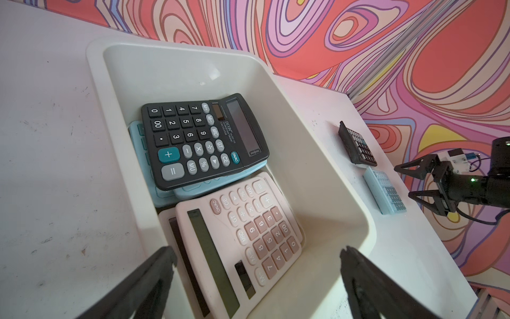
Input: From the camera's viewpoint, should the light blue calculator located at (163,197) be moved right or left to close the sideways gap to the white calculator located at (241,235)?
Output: right
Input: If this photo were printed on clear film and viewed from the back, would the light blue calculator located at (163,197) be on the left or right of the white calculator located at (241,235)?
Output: right
